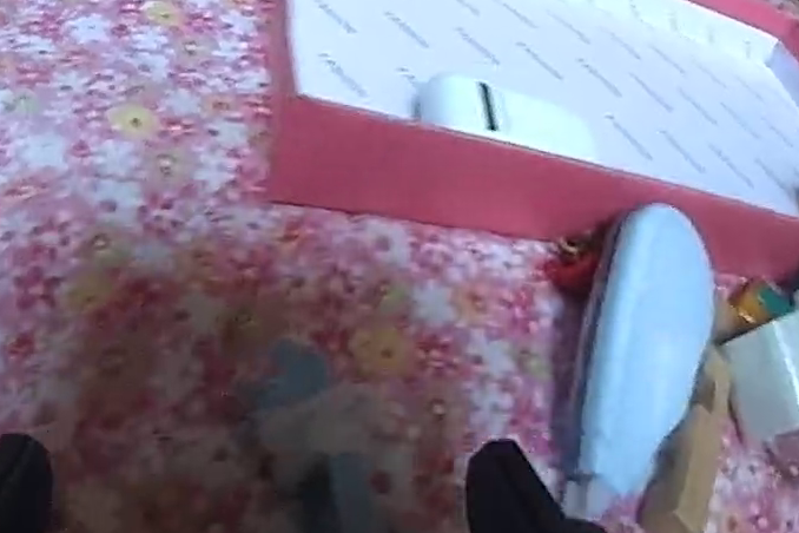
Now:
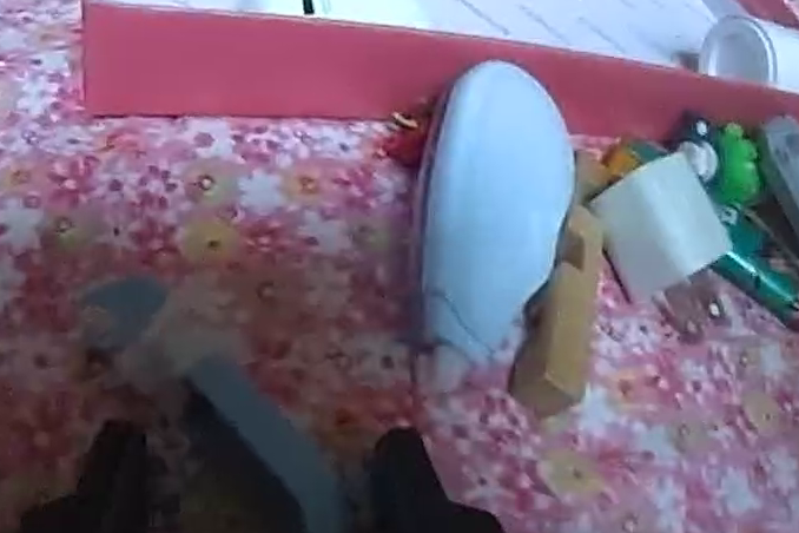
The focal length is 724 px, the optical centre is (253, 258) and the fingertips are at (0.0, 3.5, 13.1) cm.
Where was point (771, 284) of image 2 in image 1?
out of view
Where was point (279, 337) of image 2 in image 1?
[446, 455]
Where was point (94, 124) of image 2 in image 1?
[272, 209]
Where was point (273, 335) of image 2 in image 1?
[440, 452]
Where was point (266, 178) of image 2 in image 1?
[439, 291]
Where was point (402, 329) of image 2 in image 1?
[554, 455]
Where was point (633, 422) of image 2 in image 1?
out of view
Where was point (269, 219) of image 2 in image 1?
[440, 334]
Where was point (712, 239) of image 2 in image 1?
out of view
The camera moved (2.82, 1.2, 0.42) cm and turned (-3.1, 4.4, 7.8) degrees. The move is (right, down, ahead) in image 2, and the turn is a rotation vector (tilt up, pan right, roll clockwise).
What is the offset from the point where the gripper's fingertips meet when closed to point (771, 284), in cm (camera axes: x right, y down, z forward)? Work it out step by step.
Same point in image 1: out of view, so can't triangulate
Depth: about 16.5 cm
Right of the camera: about 14.5 cm
Down from the camera: about 0.7 cm
From the fingertips = (right, down, depth) - fingertips = (14.5, 0.7, 16.5) - (0.0, 3.5, 13.1) = (14.5, -2.8, 3.4) cm
If I closed now, would that point be between the fingertips? no
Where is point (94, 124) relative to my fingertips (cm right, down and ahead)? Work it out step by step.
Same point in image 1: (272, 209)
Lens distortion: small
With the camera's turn undone = (272, 209) rotated by (3.1, -4.4, -7.8) degrees = (207, 171)
Parallax in x = 207 - 94 = 113 px
Pixels from centre = 207 - 253 = -46 px
Depth = (focal length * move right - pixels from centre * move ahead) / parallax = (724 * 2.82 - (-46) * 0.42) / 113 = (2041.68 - (-19.32)) / 113 = 2061 / 113 = 18.2 cm
Right of the camera: about -4.1 cm
Down from the camera: about -3.5 cm
From the fingertips = (right, down, depth) - fingertips = (-4.1, -3.5, 18.2) - (0.0, 3.5, 13.1) = (-4.1, -7.0, 5.1) cm
If I closed now, would that point be between the fingertips? no
